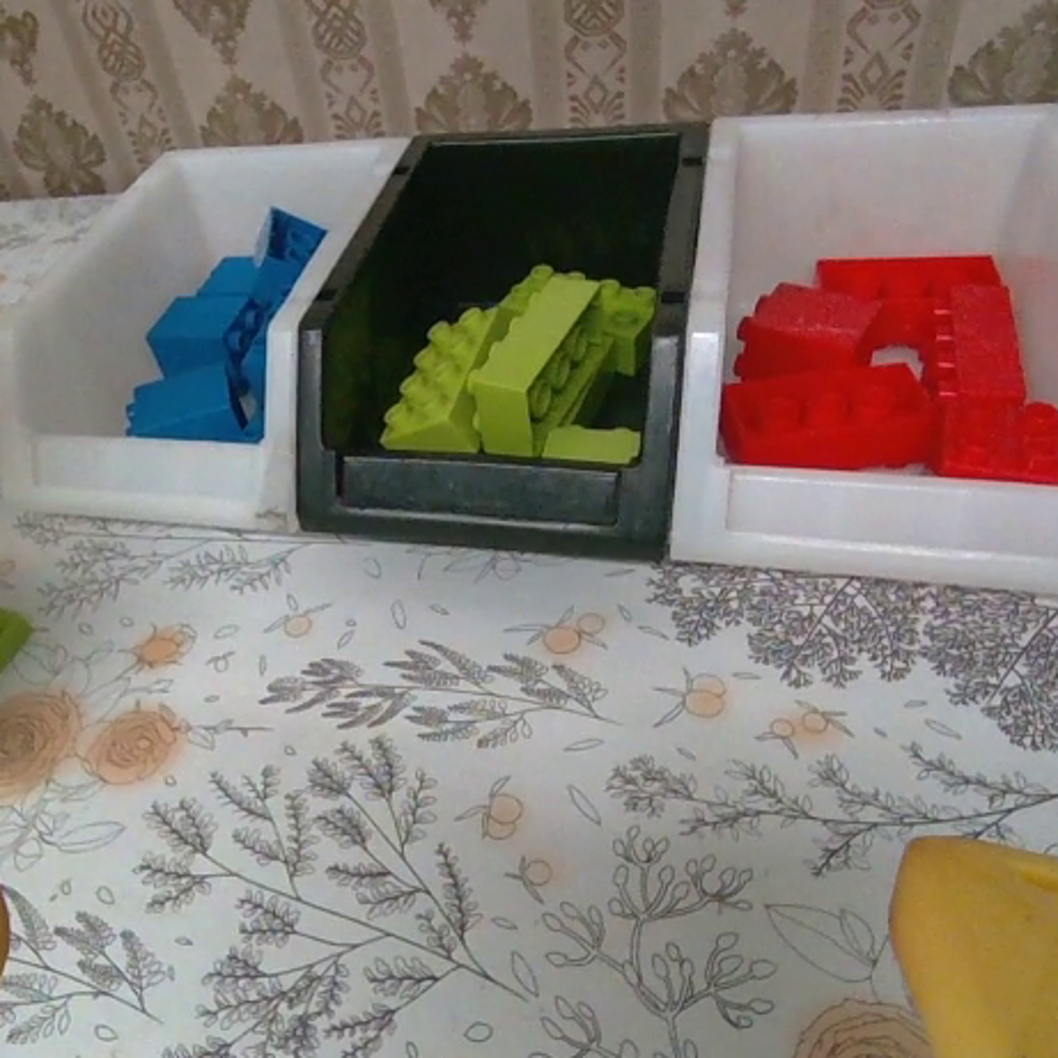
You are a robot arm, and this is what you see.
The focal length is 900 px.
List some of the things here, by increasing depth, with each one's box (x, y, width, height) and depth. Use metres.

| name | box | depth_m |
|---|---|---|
| green toy brick | [542, 425, 98, 41] | 0.294 |
| green toy brick | [470, 275, 129, 182] | 0.294 |
| red toy brick | [923, 285, 103, 119] | 0.297 |
| red toy brick | [721, 363, 215, 107] | 0.302 |
| green toy brick | [381, 308, 115, 146] | 0.305 |
| red toy brick | [734, 285, 147, 94] | 0.317 |
| red toy brick | [817, 255, 186, 94] | 0.341 |
| blue toy brick | [129, 363, 117, 80] | 0.346 |
| green toy brick | [597, 280, 59, 96] | 0.359 |
| blue toy brick | [147, 296, 101, 80] | 0.383 |
| black plastic bin | [298, 126, 409, 434] | 0.387 |
| blue toy brick | [255, 207, 71, 64] | 0.393 |
| blue toy brick | [197, 257, 62, 41] | 0.412 |

